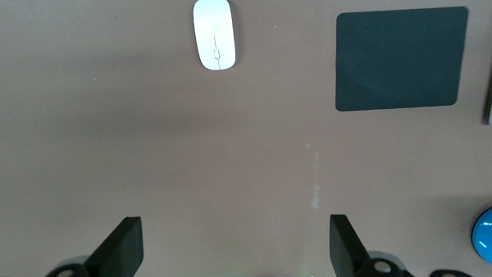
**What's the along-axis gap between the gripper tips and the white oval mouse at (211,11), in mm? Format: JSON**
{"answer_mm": 335}

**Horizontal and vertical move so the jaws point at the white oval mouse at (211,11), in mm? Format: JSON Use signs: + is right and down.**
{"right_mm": -60, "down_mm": -171}

